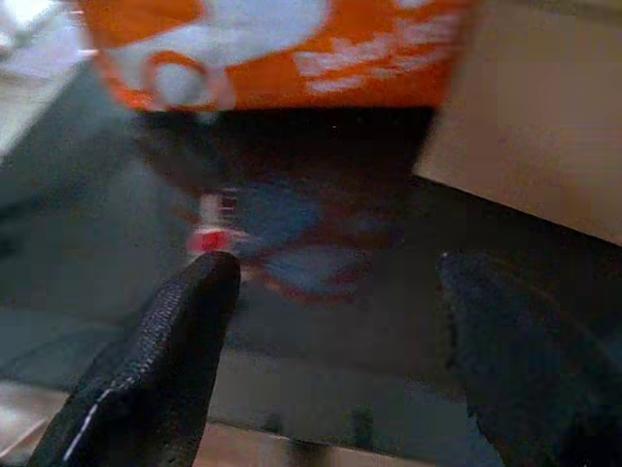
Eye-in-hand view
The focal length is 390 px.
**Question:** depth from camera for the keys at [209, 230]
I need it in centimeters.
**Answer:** 24.0 centimeters

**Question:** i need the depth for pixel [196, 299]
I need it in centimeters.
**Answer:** 7.5 centimeters

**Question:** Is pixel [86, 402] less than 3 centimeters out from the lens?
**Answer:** No

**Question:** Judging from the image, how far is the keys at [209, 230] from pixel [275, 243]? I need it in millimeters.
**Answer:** 42 millimeters

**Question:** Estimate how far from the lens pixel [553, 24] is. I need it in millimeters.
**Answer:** 168 millimeters

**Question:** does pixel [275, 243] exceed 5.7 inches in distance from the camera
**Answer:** Yes

